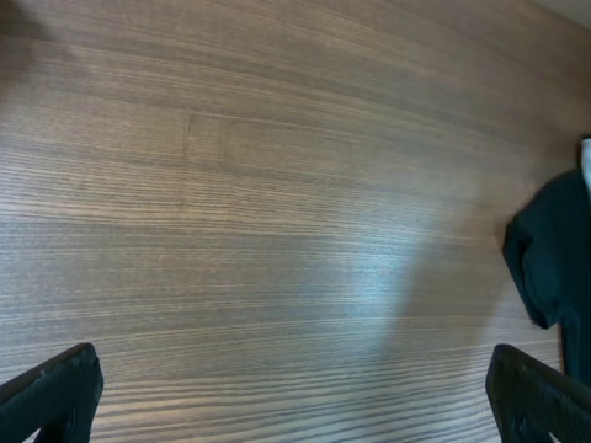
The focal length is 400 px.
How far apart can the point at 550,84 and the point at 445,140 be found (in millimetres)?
261

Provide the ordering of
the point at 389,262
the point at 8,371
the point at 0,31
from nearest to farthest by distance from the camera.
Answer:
the point at 8,371 → the point at 0,31 → the point at 389,262

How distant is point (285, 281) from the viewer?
0.362 metres

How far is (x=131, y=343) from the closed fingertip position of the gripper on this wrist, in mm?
246

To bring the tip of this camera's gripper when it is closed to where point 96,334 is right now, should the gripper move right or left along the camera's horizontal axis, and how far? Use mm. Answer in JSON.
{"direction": "left", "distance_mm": 145}

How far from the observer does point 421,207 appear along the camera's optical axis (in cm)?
44.7

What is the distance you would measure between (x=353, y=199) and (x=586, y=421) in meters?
0.348

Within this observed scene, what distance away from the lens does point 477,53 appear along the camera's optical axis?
52.6 centimetres

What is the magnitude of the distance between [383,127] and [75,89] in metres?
0.297

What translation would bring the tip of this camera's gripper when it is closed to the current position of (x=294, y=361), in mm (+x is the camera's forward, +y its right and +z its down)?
(260, 0, 91)

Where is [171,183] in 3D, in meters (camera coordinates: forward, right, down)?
(0.330, -0.102, -0.031)

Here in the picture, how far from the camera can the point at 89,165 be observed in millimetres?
305

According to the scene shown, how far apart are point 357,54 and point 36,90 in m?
0.308

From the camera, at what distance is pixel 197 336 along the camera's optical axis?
1.057ft

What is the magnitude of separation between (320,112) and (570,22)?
530 mm

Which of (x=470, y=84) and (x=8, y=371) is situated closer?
(x=8, y=371)

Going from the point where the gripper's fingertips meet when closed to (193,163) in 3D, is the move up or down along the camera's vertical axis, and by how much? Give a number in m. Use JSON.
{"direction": "up", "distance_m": 0.084}

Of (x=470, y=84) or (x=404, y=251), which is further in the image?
(x=470, y=84)

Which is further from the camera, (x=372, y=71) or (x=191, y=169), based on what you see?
(x=372, y=71)

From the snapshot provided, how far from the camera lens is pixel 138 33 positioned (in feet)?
1.098

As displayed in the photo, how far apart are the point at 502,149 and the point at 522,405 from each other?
0.514 meters

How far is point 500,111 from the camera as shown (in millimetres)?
532

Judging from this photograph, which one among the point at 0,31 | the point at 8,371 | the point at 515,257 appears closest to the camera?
the point at 8,371

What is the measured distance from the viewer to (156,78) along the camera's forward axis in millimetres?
337

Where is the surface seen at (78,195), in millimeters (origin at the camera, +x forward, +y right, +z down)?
(299, -163, -20)

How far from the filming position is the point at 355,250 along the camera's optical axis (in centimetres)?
40.0

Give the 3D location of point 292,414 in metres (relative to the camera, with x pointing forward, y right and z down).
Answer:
(0.348, -0.003, 0.168)
